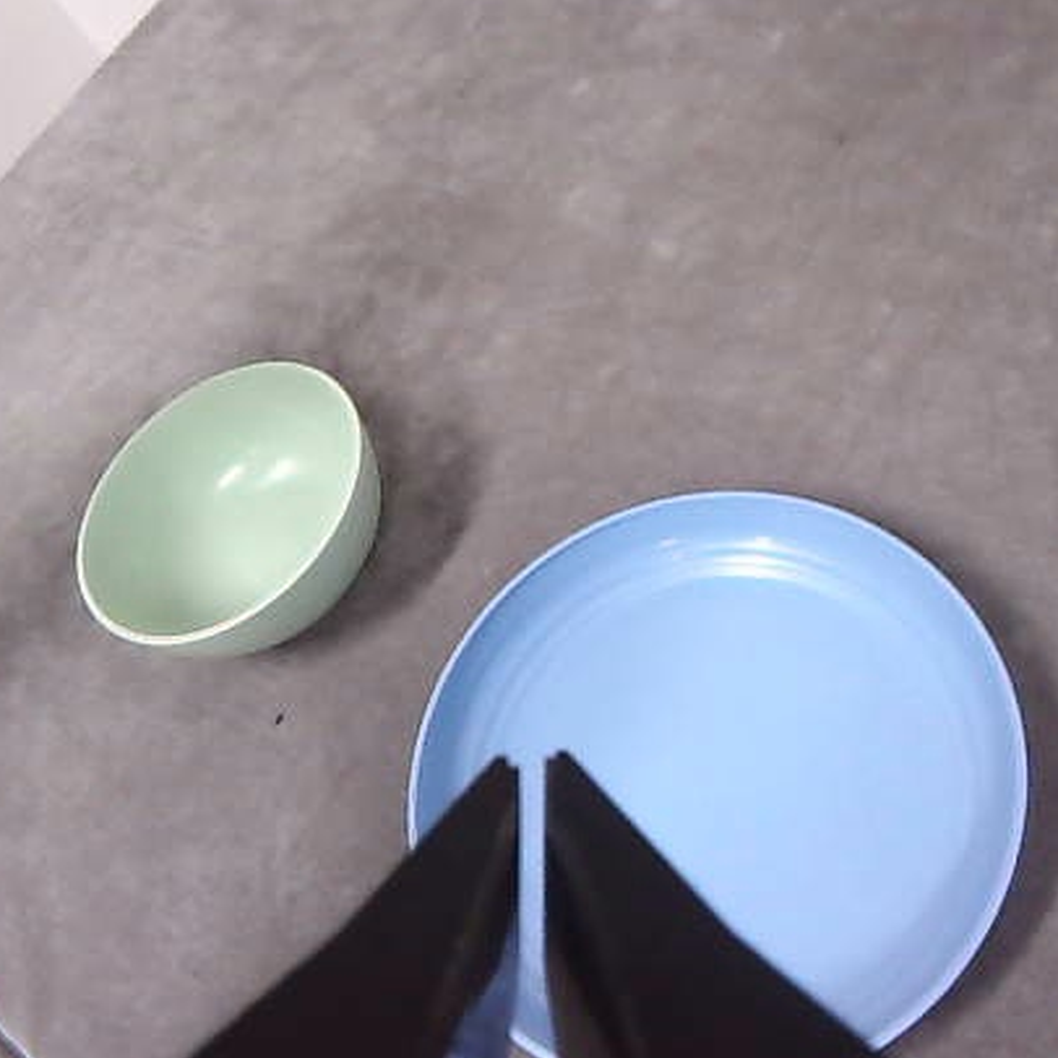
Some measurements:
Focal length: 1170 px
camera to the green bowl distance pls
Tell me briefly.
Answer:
The depth is 546 mm.
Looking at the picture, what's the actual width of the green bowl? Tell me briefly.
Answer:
Roughly 137 mm.
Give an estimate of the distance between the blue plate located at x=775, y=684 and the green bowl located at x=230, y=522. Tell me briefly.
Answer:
It comes to 271 mm.
